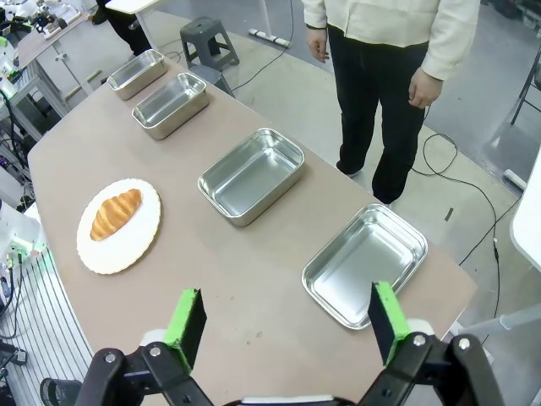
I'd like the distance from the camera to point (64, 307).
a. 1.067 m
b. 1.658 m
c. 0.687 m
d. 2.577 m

c

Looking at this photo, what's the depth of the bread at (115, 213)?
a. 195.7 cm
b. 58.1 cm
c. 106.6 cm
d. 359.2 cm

b

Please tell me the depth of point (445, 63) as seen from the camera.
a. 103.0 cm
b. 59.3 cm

b

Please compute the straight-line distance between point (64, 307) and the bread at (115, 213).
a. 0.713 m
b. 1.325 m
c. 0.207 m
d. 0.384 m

d

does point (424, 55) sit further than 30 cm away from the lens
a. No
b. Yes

b

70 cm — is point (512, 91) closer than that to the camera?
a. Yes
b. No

b

